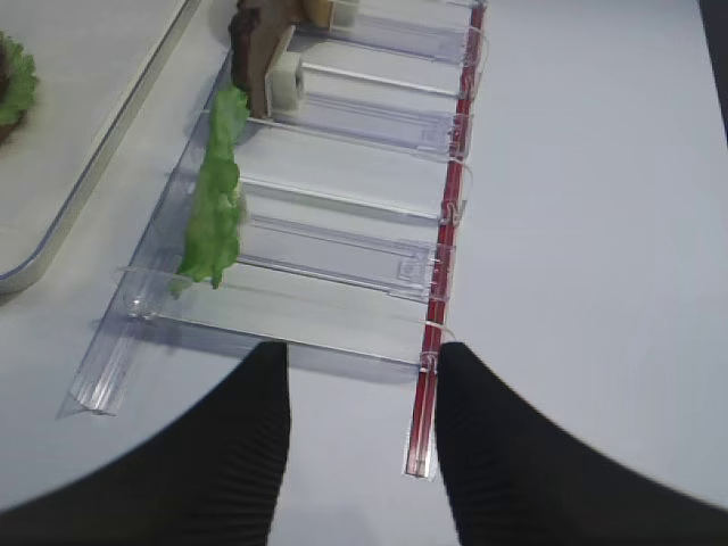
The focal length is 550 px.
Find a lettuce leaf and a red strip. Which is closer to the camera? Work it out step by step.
Lettuce leaf: pixel (218, 211), depth ≈ 25.6 cm
Red strip: pixel (423, 414), depth ≈ 30.1 cm
Depths: 25.6 < 30.1
Closer: lettuce leaf
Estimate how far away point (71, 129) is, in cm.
38.0
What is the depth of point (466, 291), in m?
0.344
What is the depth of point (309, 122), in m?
0.406
